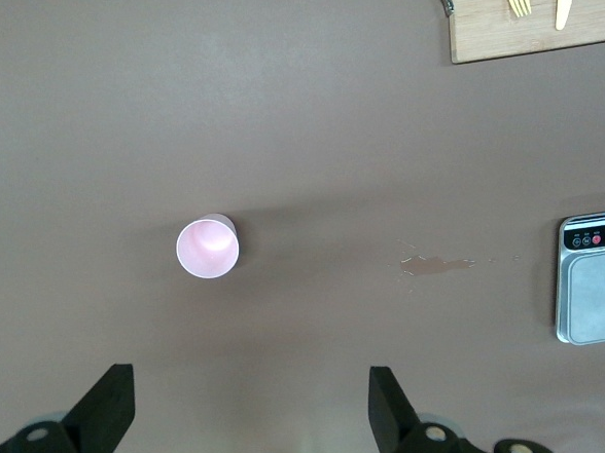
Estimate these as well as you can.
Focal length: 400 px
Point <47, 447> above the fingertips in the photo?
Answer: No
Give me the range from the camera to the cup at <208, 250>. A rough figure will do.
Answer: 0.56 m
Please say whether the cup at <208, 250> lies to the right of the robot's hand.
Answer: No
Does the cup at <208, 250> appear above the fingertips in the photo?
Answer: Yes
